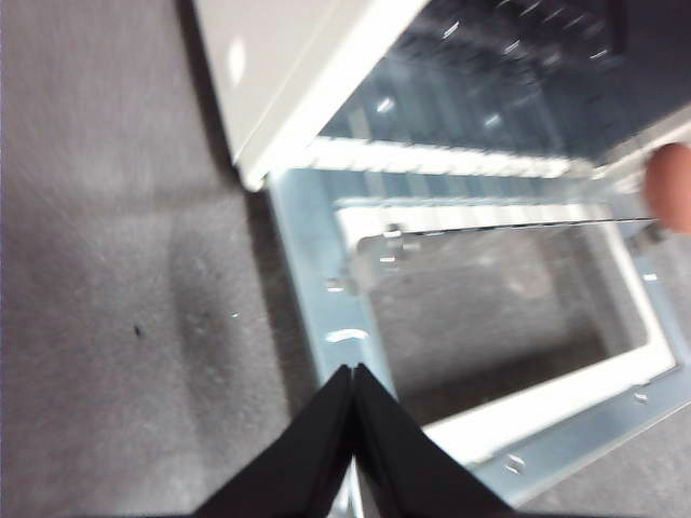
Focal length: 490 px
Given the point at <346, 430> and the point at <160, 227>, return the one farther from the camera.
point at <160, 227>

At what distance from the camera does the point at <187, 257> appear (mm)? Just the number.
221

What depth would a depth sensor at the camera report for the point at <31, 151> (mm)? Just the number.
204

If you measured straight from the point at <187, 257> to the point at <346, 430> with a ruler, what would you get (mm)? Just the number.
146

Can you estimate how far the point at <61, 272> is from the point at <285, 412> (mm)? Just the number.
108

